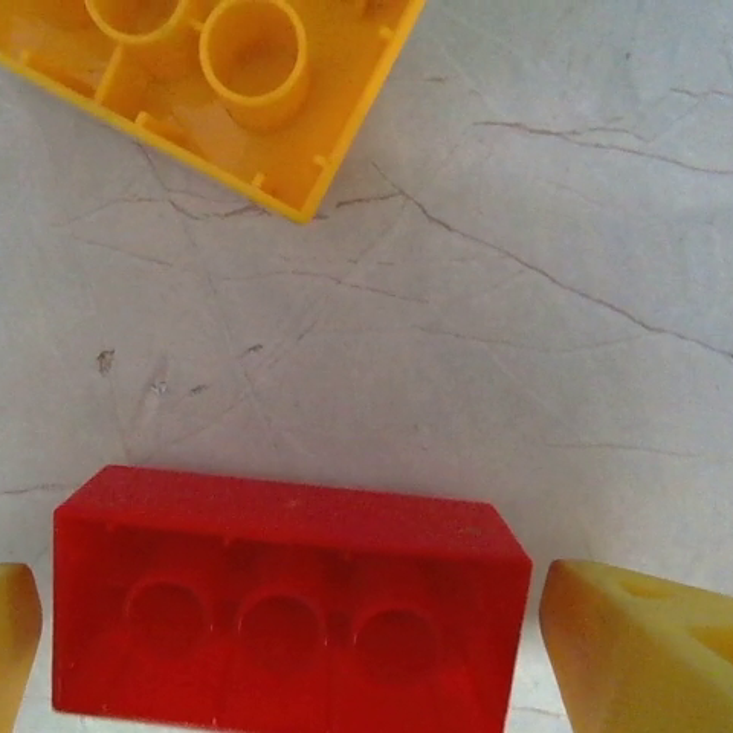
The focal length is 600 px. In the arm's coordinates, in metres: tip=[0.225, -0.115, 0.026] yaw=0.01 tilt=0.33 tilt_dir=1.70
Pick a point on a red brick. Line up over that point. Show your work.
Red brick: at (286, 527)
Spot straight below the gripper: (288, 595)
Error right in the picture ≈ 0.000 m
Error up in the picture ≈ 0.015 m
Picture right, in the arm's axes = (cos(yaw), sin(yaw)) = (cos(0.01), sin(0.01)) = (1.000, 0.010)
Picture up, in the arm's axes = (-sin(yaw), cos(yaw)) = (-0.010, 1.000)
Move = error right × picture right + error up × picture up = 0.000 × (1.000, 0.010) + 0.015 × (-0.010, 1.000) = (0.000, 0.015) m
Target = tip + move = (0.225, -0.115) + (0.000, 0.015) = (0.225, -0.100) m
Length of the move = √(0.000² + 0.015²) = 0.015 m
Lined up already (within 0.02 m)? 0.015 < 0.02, so yes
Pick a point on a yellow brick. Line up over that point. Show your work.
Yellow brick: at (216, 77)
Spot straight below the gripper: (288, 595)
Error right in the picture ≈ -0.008 m
Error up in the picture ≈ 0.073 m
Picture right, in the arm's axes = (cos(yaw), sin(yaw)) = (cos(0.01), sin(0.01)) = (1.000, 0.010)
Picture up, in the arm's axes = (-sin(yaw), cos(yaw)) = (-0.010, 1.000)
Move = error right × picture right + error up × picture up = -0.008 × (1.000, 0.010) + 0.073 × (-0.010, 1.000) = (-0.009, 0.073) m
Target = tip + move = (0.225, -0.115) + (-0.009, 0.073) = (0.216, -0.042) m
Length of the move = √((-0.009)² + 0.073²) = 0.074 m
Lined up already (within 0.02 m)? 0.074 ≥ 0.02, so no
